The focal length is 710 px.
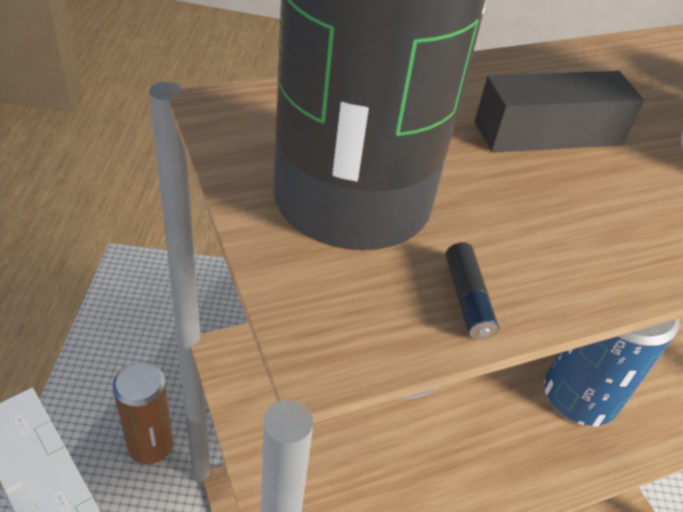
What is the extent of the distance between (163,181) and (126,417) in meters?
0.353

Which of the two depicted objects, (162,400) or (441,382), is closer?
(441,382)

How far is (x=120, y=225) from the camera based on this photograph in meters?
2.062

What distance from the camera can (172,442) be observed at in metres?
0.821

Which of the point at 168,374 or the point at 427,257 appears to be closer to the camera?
the point at 427,257

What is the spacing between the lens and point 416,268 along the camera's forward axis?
357 millimetres

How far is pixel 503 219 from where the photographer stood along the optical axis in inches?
15.31

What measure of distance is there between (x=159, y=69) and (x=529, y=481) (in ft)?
7.852

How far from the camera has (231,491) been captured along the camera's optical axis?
79.4 cm

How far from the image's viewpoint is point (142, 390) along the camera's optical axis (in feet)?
2.382

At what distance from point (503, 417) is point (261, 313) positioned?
1.113 ft

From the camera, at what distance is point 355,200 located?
0.337m

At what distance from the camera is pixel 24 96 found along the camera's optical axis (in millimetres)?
2379

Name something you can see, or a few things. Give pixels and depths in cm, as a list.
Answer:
- battery [472, 291]: 33.1 cm
- block [556, 110]: 41.5 cm
- can [143, 412]: 73.0 cm

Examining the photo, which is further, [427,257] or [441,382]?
[427,257]

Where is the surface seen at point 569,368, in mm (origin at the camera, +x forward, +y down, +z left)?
(573, 90, -182)

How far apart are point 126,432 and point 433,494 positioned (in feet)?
1.234

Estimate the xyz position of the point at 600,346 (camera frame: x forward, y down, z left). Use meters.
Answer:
(0.534, 0.067, -0.193)
